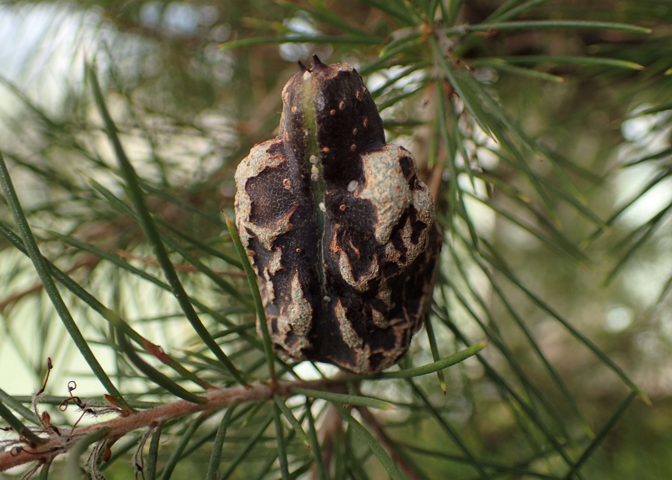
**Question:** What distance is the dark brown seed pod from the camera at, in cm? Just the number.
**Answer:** 6

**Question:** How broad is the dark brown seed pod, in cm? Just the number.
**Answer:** 2

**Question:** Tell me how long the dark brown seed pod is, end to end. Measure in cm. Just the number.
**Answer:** 3

